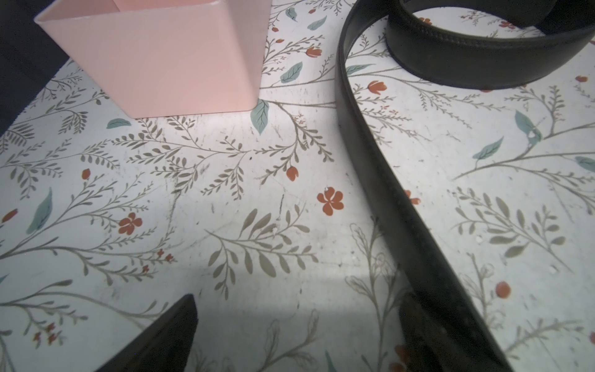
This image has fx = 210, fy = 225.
[request] Please tell me the depth of the surface at [474, 270] as seen from the camera.
A: 22.6 cm
B: 49.5 cm
C: 10.3 cm
D: 4.7 cm
[reply] C
[request] What depth does the camera see the surface at [167, 192] at?
A: 6.4 cm
B: 4.3 cm
C: 9.5 cm
D: 14.1 cm
[reply] D
[request] The surface at [329, 327] is how far from the camera?
A: 19.8 cm
B: 9.8 cm
[reply] B
[request] how far the surface at [329, 327] from the surface at [155, 277]
A: 14.2 cm
B: 9.6 cm
[reply] B
[request] Between the surface at [69, 356] and the surface at [167, 192], what's the distance?
A: 8.7 cm
B: 12.9 cm
[reply] A
[request] How long would a straight line from the surface at [474, 270] to the surface at [119, 192] be?
A: 39.2 cm
B: 21.8 cm
[reply] B
